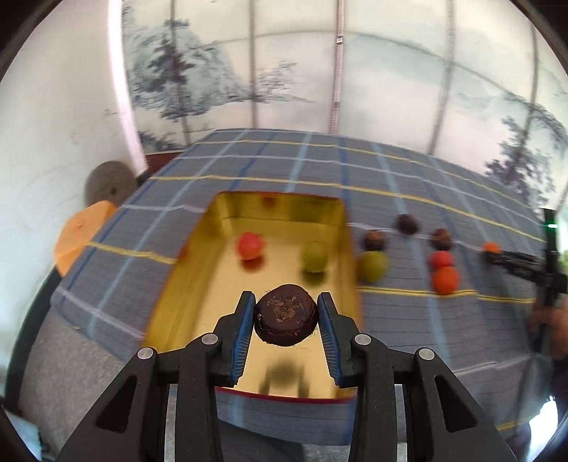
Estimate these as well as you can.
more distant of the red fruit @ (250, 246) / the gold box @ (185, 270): the red fruit
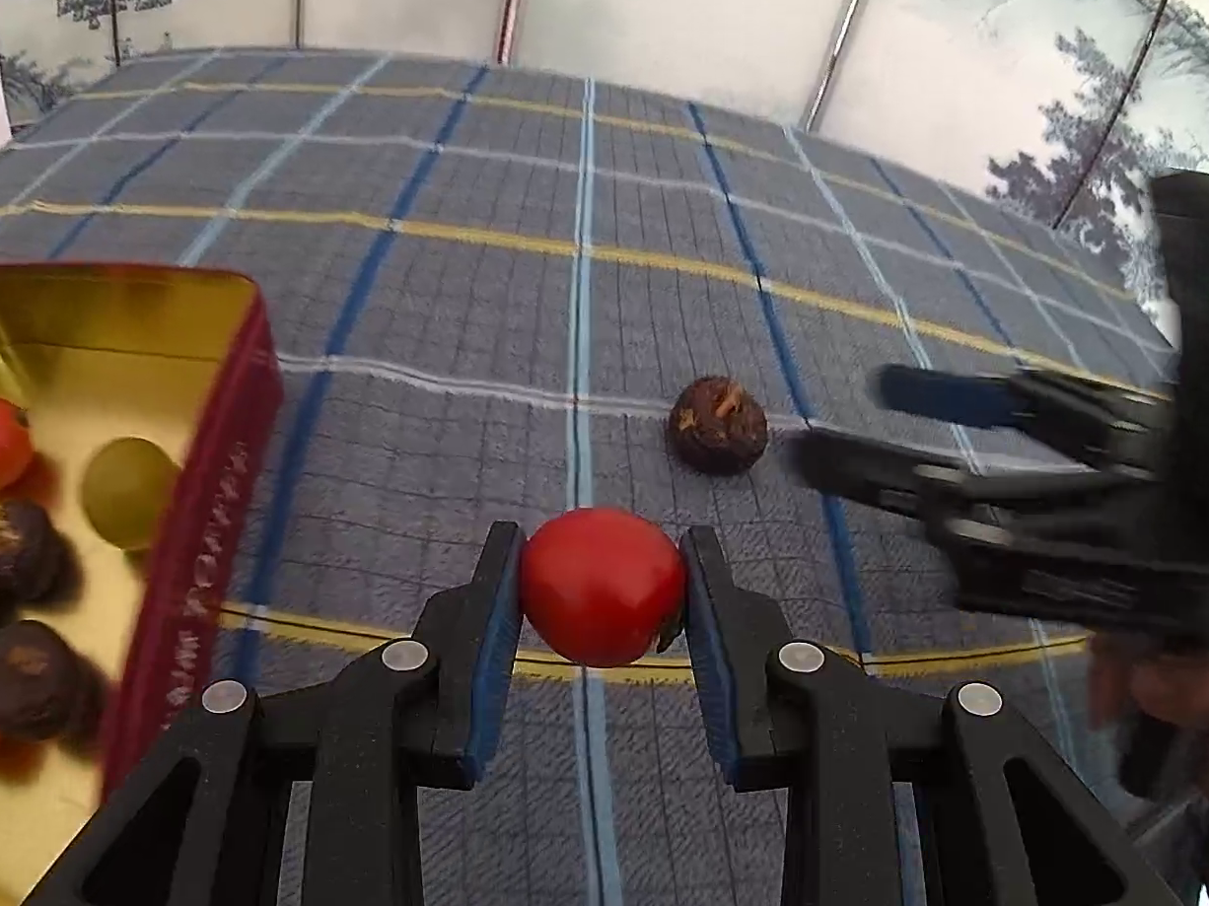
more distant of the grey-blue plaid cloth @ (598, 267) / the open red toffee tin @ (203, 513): the grey-blue plaid cloth
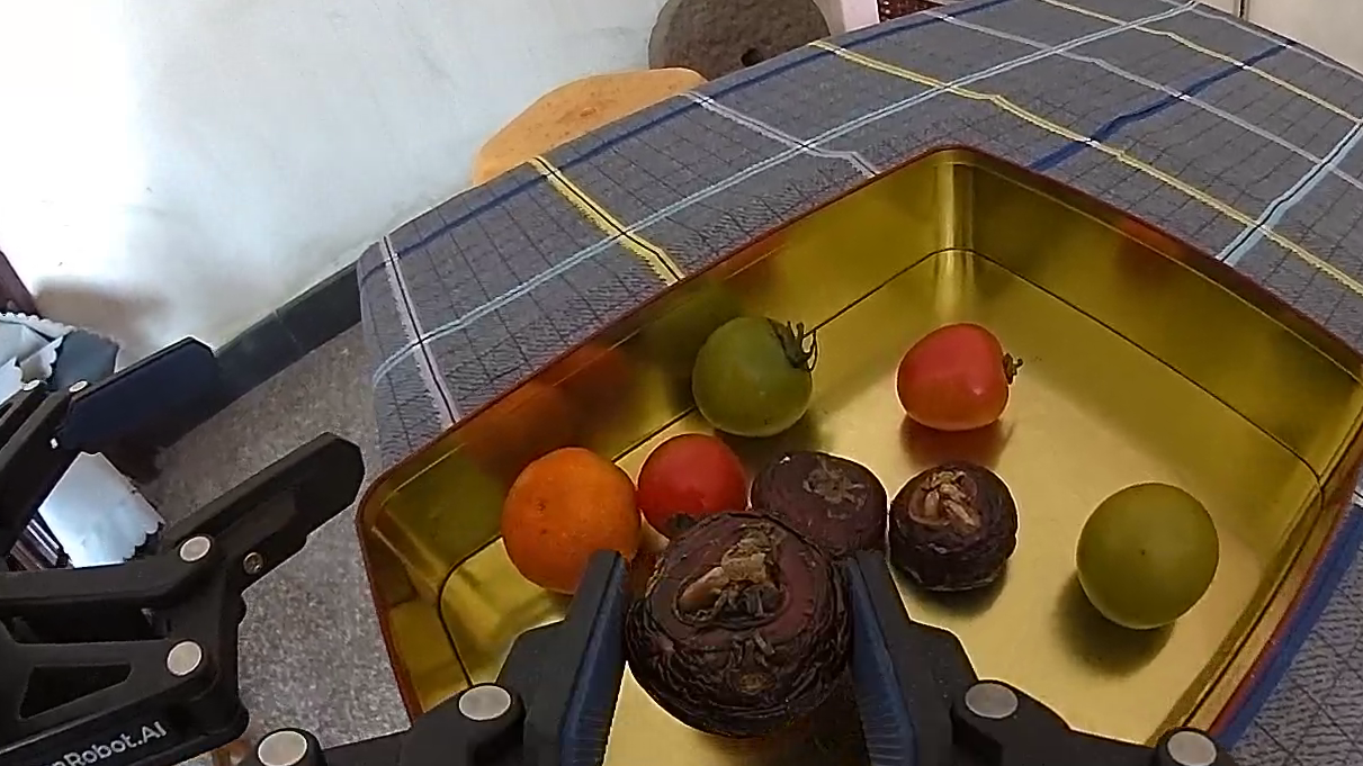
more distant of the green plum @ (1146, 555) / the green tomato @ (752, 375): the green tomato
